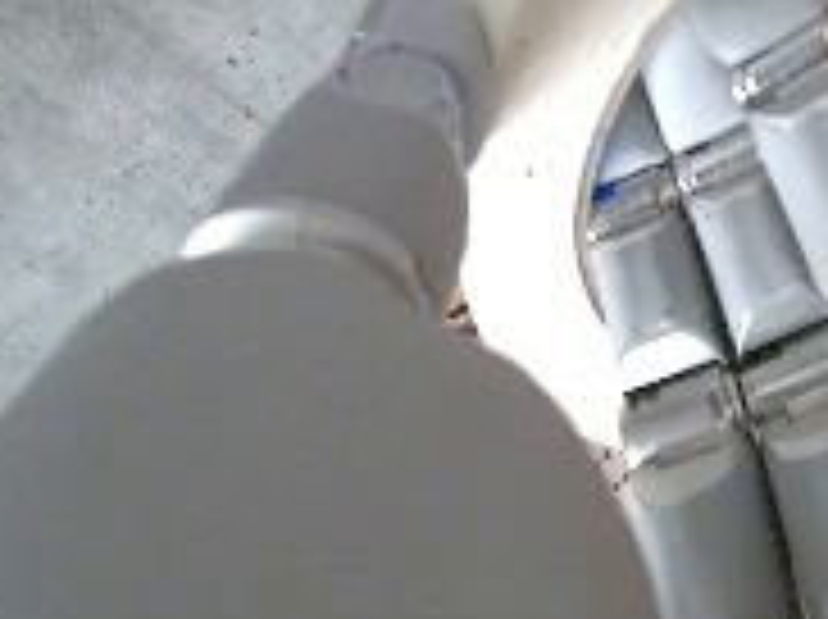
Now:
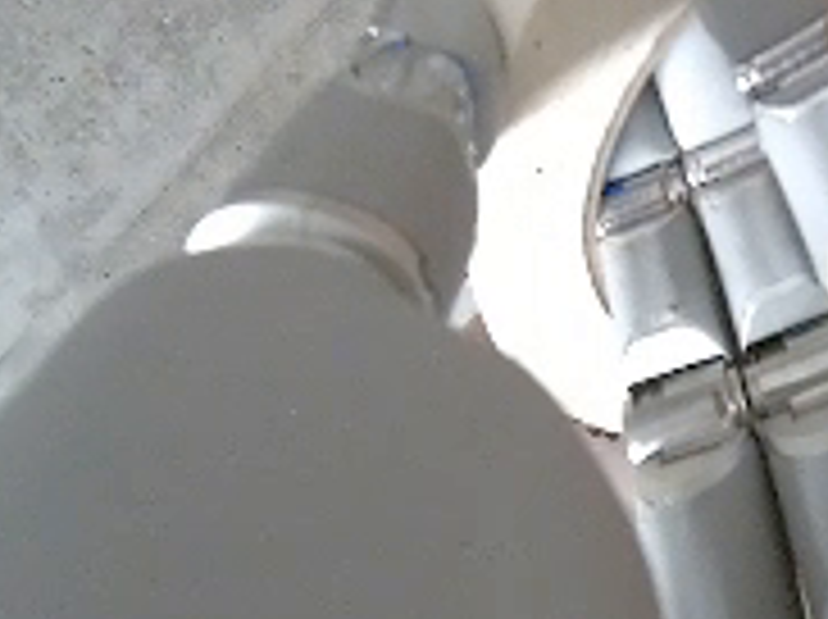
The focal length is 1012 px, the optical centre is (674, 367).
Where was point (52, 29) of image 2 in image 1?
out of view
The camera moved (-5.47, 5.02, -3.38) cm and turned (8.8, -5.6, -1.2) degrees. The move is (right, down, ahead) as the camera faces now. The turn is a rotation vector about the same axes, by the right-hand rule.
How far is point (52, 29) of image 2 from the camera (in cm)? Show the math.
Same point in image 1: out of view, so can't triangulate
Depth ≈ 81.3 cm
